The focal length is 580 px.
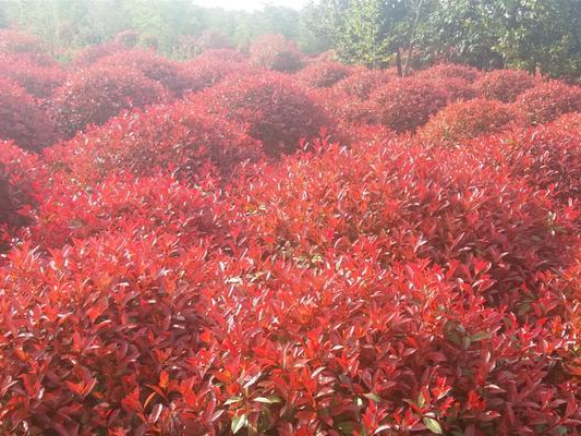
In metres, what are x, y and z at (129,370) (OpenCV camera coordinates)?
(-0.67, 0.63, 2.33)

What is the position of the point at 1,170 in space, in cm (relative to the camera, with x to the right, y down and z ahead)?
(-235, -39, 449)

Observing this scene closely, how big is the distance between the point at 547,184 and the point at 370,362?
11.2 feet

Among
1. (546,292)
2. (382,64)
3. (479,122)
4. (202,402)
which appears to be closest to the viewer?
(202,402)

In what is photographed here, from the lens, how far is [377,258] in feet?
11.0

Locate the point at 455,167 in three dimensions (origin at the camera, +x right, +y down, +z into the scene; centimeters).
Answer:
(117, -36, 427)

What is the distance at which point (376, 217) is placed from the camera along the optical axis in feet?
11.9

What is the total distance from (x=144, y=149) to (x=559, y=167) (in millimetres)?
3773

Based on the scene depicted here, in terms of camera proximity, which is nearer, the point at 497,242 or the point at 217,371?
the point at 217,371

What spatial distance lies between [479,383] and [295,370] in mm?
757

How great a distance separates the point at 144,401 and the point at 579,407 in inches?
73.2

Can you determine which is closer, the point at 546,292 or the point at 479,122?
the point at 546,292

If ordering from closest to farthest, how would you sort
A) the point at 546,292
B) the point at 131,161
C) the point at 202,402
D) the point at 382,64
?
the point at 202,402 → the point at 546,292 → the point at 131,161 → the point at 382,64

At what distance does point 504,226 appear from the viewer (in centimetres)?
374

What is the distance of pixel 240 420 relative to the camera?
6.51ft

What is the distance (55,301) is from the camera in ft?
7.78

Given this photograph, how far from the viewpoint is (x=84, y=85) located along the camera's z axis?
29.0 feet

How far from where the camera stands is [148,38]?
29.2 m

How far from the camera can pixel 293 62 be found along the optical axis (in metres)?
23.4

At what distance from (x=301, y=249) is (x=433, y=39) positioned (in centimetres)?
2150

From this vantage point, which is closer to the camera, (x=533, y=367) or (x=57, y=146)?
(x=533, y=367)

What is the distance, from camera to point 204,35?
34.8 m

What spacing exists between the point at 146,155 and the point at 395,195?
2.89m
